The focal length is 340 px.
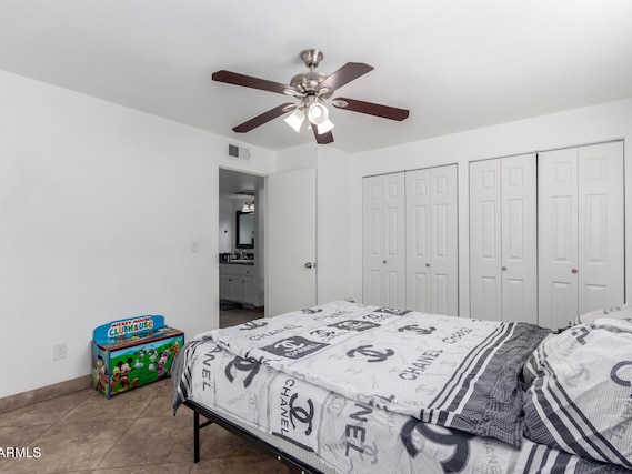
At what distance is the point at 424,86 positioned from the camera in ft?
8.72

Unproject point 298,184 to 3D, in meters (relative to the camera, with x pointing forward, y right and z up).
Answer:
(4.20, -0.22, 0.65)

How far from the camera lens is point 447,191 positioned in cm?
386

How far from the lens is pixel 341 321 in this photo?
2312 mm

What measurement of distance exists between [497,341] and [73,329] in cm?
314

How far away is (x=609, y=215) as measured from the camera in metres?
2.99

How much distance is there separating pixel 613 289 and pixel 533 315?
2.24 feet

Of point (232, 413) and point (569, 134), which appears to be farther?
point (569, 134)

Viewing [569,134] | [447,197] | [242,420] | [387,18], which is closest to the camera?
[242,420]

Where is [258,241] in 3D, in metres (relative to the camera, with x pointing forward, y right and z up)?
(5.82, -1.00, -0.08)

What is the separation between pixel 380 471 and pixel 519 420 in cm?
47

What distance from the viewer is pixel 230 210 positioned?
25.4 ft

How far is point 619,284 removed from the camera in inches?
116

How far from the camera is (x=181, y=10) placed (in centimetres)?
179

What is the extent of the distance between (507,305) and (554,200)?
1.14 metres

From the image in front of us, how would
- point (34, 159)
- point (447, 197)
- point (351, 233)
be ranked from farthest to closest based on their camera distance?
point (351, 233) > point (447, 197) > point (34, 159)

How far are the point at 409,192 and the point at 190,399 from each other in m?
3.28

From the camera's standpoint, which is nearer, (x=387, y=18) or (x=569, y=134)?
(x=387, y=18)

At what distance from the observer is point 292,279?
423 centimetres

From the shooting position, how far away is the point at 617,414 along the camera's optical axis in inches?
34.9

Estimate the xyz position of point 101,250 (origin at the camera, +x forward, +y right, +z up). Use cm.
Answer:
(294, -186, -12)

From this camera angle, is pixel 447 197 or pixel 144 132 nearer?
pixel 144 132

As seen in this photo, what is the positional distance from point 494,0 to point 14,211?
3392 mm
